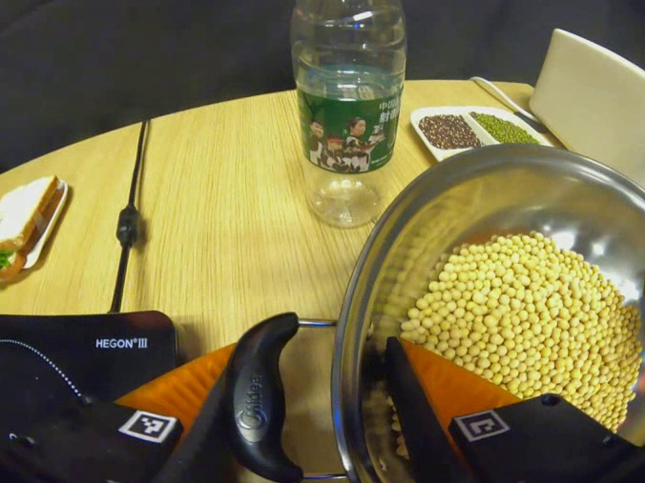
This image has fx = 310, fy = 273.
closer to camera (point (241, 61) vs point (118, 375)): Point (118, 375).
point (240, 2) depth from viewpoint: 25 centimetres.
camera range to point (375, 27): 11 centimetres.
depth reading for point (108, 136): 34 centimetres.
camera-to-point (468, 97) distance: 36 centimetres.
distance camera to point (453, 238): 18 centimetres.
